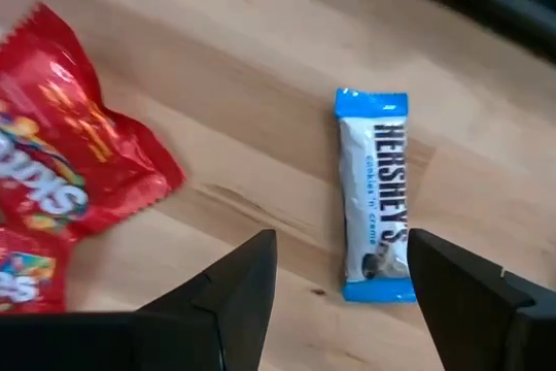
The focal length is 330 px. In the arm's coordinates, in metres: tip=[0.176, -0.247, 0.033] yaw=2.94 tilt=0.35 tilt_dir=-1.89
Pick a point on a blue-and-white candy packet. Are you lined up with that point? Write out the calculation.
Blue-and-white candy packet: at (376, 194)
Where the gripper would land: (333, 223)
Error right in the image ≈ 0.018 m
Error up in the image ≈ 0.014 m
Image right, in the arm's axes = (cos(yaw), sin(yaw)) = (cos(2.94), sin(2.94)) = (-0.980, 0.200)
Image up, in the arm's axes = (-sin(yaw), cos(yaw)) = (-0.200, -0.980)
Move = error right · image right + error up · image up = 0.018 · (-0.980, 0.200) + 0.014 · (-0.200, -0.980) = (-0.020, -0.010) m
Target = tip + move = (0.176, -0.247) + (-0.020, -0.010) = (0.156, -0.257) m
Length of the move = √((-0.020)² + (-0.010)²) = 0.022 m
Lined up (within 0.02 m)? 0.022 ≥ 0.02, so no
